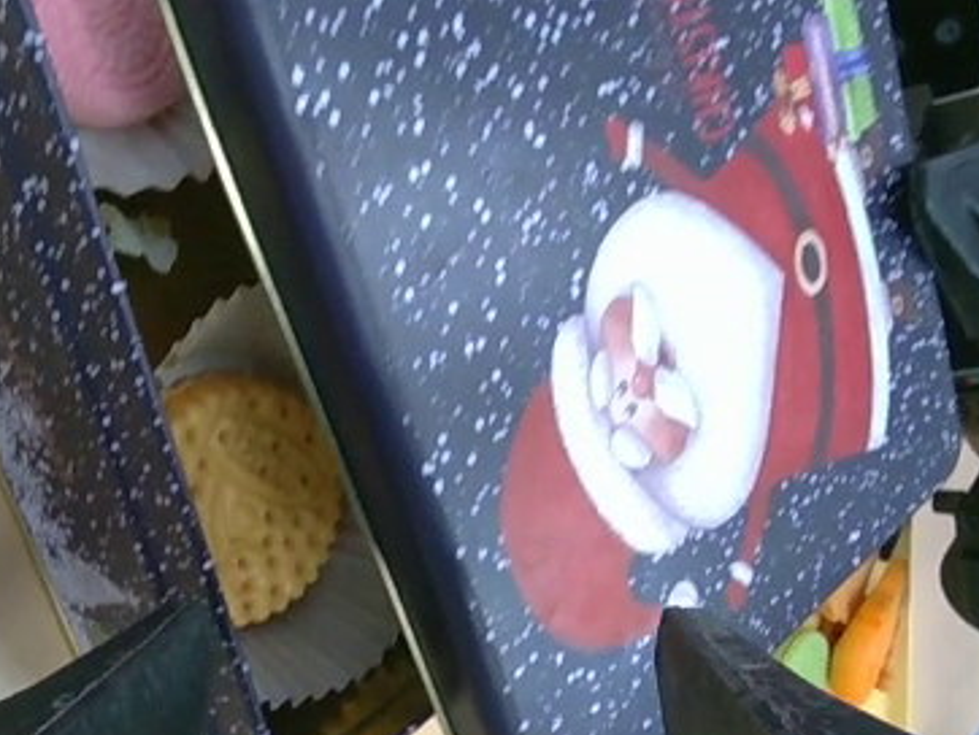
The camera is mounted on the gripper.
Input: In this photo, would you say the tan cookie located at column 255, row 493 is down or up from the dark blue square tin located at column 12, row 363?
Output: down
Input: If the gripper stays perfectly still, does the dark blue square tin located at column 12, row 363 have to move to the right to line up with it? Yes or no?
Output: yes
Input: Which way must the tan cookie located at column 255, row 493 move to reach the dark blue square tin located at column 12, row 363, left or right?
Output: left
